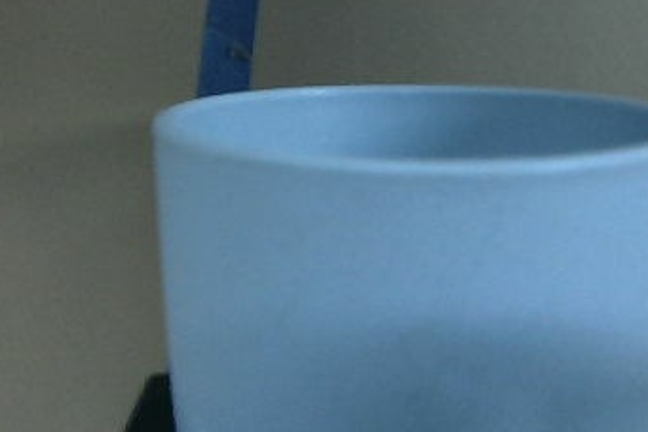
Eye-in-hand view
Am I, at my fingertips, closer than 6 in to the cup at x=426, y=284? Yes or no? Yes.
